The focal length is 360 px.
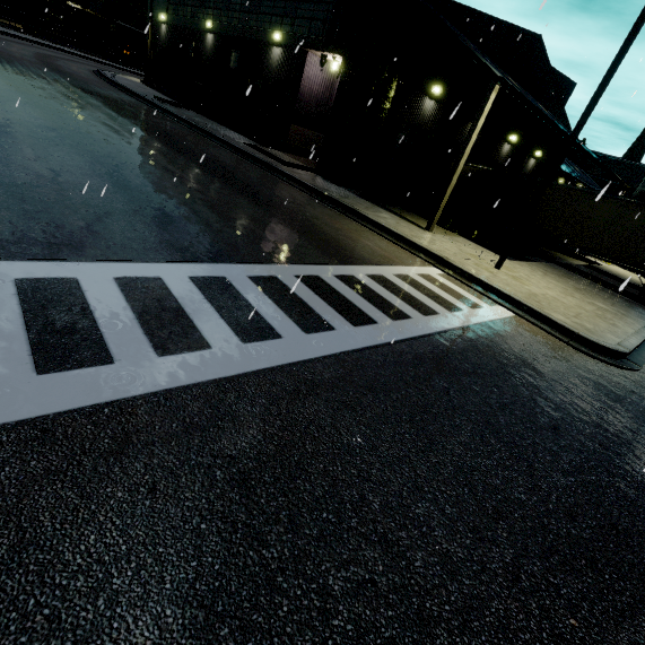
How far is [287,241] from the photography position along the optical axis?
890 cm

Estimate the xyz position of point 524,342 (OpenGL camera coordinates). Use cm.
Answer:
(451, -46, -796)

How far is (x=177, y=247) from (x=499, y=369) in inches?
243

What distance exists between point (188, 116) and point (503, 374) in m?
25.0

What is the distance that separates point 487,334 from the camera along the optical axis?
767 centimetres

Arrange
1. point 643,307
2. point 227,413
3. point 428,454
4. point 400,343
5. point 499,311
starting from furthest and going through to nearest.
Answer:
point 643,307, point 499,311, point 400,343, point 428,454, point 227,413

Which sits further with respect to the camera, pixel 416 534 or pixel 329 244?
pixel 329 244

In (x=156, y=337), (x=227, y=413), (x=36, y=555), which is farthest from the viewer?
(x=156, y=337)

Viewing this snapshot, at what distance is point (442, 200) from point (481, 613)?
549 inches

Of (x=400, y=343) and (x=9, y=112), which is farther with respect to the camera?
(x=9, y=112)

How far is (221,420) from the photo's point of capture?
350cm

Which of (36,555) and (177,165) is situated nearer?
(36,555)

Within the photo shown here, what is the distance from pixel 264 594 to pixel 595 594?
9.65 feet

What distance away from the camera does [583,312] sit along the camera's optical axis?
438 inches

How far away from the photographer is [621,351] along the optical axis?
8.72 metres

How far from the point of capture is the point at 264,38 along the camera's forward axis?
70.7 feet

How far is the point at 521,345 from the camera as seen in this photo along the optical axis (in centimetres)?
777

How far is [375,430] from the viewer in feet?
13.2

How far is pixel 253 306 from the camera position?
5623mm

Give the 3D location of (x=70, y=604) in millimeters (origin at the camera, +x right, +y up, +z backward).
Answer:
(-1427, -1604, -2034)

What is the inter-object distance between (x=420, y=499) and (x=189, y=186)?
395 inches

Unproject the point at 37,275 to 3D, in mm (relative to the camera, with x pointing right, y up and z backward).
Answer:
(-3578, 592, -4635)

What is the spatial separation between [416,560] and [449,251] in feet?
37.3
